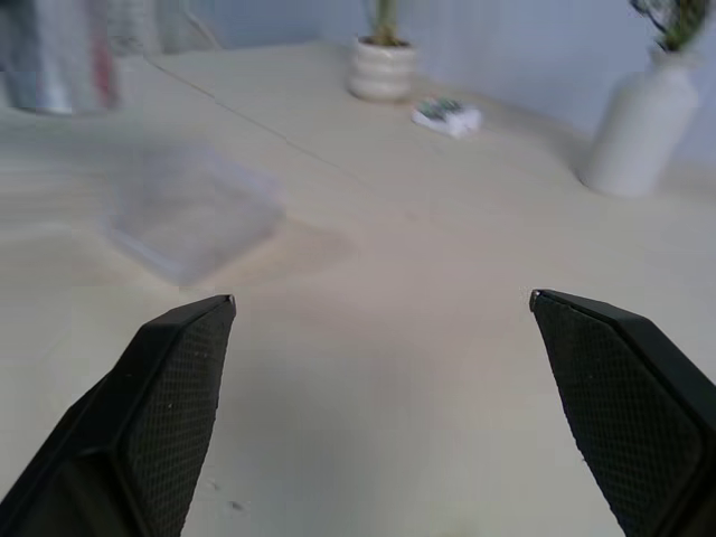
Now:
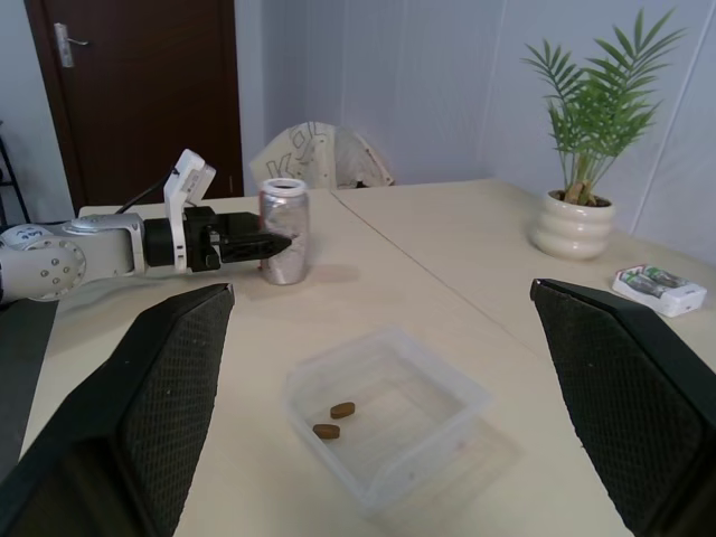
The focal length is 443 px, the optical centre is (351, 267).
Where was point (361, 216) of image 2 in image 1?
[183, 78]
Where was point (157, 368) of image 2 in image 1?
on the gripper
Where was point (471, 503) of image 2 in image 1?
[273, 269]
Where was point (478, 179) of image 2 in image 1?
[307, 41]
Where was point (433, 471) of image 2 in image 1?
[243, 254]
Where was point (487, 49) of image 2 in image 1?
out of view
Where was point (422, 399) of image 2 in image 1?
[236, 210]
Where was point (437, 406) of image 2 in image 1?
[250, 213]
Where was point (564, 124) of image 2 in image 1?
out of view
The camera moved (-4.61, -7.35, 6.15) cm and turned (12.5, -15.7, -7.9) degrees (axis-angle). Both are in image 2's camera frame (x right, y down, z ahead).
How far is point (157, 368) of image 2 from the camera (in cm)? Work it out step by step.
In image 1: it moves with the camera, so can't triangulate
Depth by eye ≈ 6.5 cm
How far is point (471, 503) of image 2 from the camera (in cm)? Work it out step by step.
In image 1: (273, 269)
Lens distortion: small
Without the rotation = (273, 269) rotated by (-12.5, 15.7, 7.9) degrees = (389, 365)
Disparity in y = 365 − 503 = -138 px
Pixels from centre = 365 − 267 = 98 px
Depth = (focal length × move down − pixels from centre × move ahead) ÷ disparity = (443 × (-7.35) − 98 × 6.15) ÷ (-138) = (-3256.05 − 602.7) ÷ (-138) = -3858.75 ÷ (-138) = 28.0 cm
